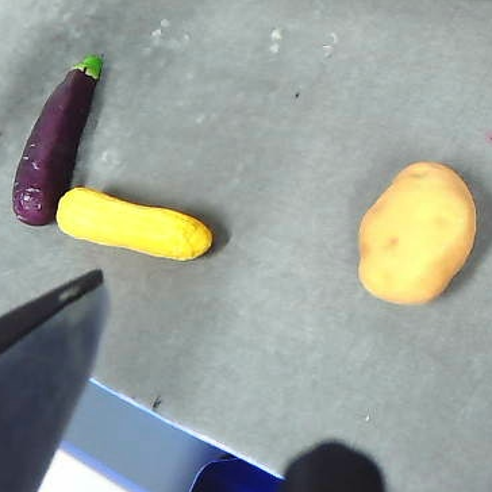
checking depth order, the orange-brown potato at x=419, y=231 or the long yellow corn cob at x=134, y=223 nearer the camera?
The orange-brown potato, I think.
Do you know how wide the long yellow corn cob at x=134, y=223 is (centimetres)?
I'd put it at 3.4 cm.
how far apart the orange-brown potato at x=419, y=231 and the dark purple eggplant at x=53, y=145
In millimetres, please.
Estimated: 329 mm.
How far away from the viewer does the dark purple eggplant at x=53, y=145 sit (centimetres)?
51.2 cm.
